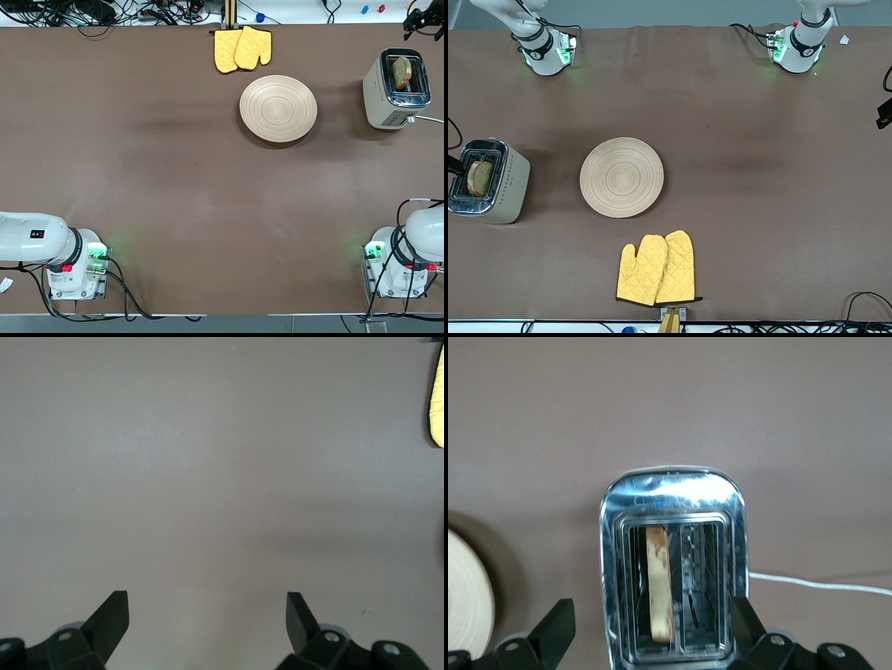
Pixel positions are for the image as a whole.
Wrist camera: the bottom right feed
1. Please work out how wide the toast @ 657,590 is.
2.3cm
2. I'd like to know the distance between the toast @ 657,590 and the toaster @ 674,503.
9.0cm
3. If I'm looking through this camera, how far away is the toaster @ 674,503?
26.7cm
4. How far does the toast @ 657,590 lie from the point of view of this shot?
27.4cm
